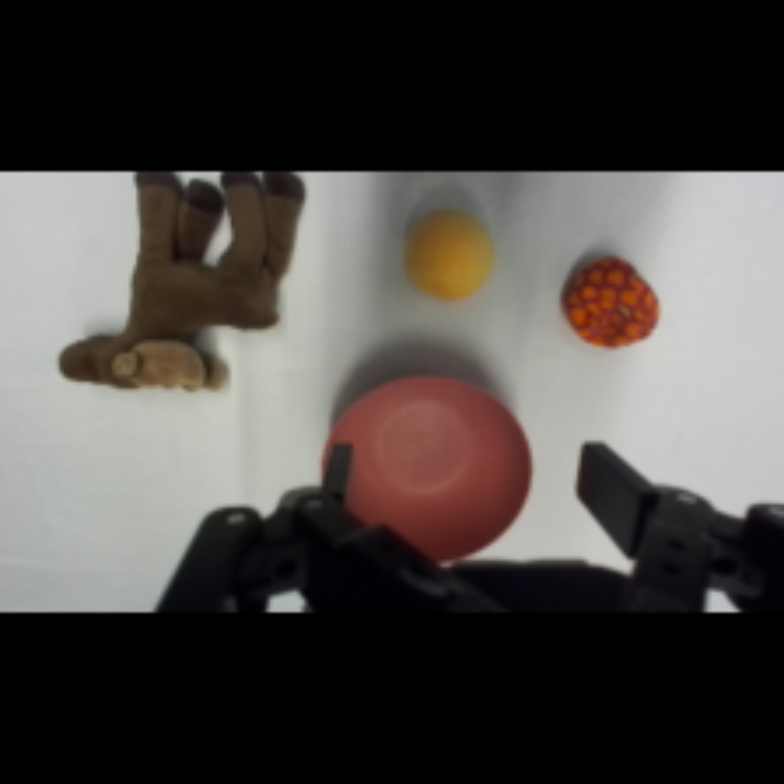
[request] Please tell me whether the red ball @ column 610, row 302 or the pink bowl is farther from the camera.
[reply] the pink bowl
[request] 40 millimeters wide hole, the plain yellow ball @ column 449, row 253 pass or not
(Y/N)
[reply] N
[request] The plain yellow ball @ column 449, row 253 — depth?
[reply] 303 millimeters
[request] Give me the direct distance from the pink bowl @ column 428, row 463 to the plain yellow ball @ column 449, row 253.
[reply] 201 millimeters
